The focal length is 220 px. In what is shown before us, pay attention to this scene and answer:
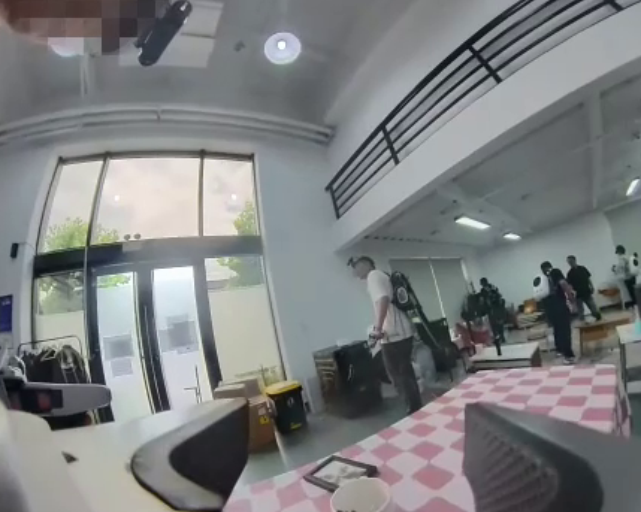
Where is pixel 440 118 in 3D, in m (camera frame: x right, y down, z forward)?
(1.327, -1.665, 2.283)

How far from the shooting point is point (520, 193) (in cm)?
301.1

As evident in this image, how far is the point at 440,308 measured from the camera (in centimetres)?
480.3

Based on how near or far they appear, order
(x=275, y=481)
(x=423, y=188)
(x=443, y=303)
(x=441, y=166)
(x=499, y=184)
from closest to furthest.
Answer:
1. (x=275, y=481)
2. (x=441, y=166)
3. (x=423, y=188)
4. (x=499, y=184)
5. (x=443, y=303)

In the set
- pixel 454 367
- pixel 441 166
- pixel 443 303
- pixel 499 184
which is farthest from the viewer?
pixel 443 303

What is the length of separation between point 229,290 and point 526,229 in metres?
6.83

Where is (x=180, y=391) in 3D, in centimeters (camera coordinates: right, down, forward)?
(-192.4, 170.0, 243.8)

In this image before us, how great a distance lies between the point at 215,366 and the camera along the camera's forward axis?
2.73 metres

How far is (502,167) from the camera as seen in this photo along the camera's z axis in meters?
2.44

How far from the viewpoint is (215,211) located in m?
3.67

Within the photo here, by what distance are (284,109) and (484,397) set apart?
543.3 cm

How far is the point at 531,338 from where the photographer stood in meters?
2.88

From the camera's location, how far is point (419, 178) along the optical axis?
236.2 cm

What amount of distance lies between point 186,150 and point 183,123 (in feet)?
1.56

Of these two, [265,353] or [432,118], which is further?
[265,353]

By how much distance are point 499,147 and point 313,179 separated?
324.2cm

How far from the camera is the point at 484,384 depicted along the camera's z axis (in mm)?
649

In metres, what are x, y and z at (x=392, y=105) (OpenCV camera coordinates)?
(0.957, -2.209, 2.930)

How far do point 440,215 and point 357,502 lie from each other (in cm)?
425.8

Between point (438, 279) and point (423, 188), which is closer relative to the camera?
point (423, 188)

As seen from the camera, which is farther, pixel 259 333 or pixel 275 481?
pixel 259 333

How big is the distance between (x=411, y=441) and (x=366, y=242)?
4.07 m

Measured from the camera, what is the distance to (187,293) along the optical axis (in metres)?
2.98
